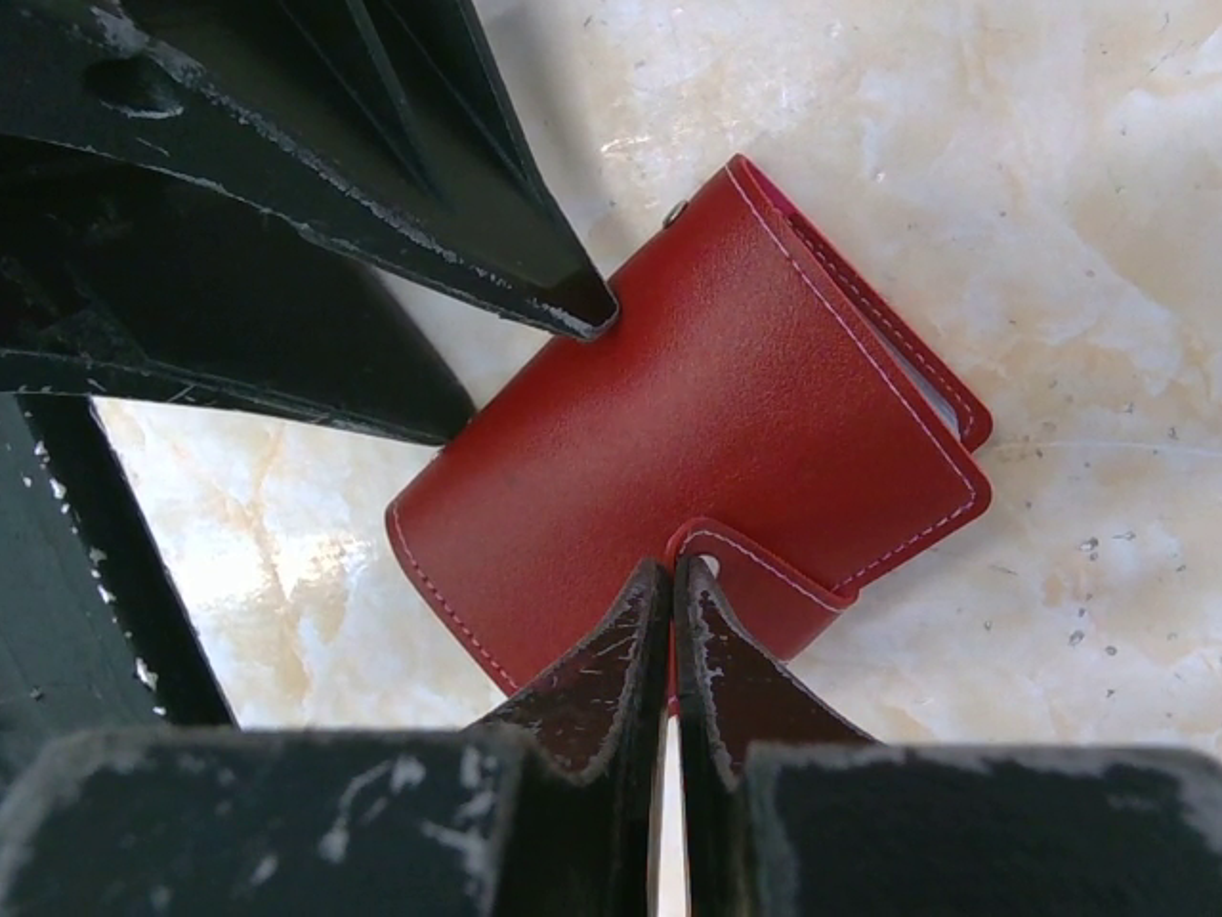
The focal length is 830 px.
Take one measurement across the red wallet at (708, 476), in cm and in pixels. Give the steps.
Physical size ≈ 10.9 cm
Opposite edges: (497, 679), (887, 306)
Size in the image = √((887 - 497)² + (679 - 306)²) = 540 px
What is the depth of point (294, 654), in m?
0.21
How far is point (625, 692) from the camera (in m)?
0.09
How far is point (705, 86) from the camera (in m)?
0.16
